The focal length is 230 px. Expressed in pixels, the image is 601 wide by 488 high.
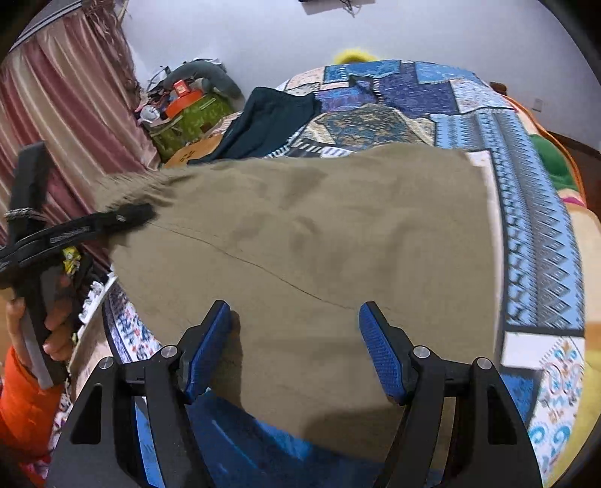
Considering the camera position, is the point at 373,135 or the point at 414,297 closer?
the point at 414,297

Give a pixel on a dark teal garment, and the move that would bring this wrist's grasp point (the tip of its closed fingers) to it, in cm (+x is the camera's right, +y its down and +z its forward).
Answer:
(271,120), offset (-5.3, -32.8, 34.2)

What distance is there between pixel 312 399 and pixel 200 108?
1.73 meters

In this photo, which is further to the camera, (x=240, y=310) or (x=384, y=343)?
(x=240, y=310)

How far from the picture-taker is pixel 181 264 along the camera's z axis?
15.1 centimetres

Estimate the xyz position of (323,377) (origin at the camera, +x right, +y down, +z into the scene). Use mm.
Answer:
(14, 60, 96)

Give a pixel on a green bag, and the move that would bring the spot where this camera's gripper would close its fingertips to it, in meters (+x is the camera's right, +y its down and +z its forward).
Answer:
[188, 120], offset (-0.708, -0.896, 1.143)

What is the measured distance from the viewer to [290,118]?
1.492 feet

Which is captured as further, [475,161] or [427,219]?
[475,161]

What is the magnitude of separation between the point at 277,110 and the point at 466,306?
53.3 centimetres

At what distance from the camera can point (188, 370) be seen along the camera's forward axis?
0.209 ft

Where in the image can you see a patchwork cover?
[533,210]

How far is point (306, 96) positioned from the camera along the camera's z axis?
459 mm

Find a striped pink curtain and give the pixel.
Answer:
[64, 113]

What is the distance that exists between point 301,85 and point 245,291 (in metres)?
0.72

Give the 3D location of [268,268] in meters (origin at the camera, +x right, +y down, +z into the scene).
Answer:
(-0.016, 0.012, 0.143)

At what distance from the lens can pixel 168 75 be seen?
1251 millimetres

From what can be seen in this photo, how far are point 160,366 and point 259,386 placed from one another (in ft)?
0.17

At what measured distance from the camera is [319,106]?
18.40 inches

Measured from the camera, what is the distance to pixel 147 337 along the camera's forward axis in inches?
4.84

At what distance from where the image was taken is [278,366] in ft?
0.33
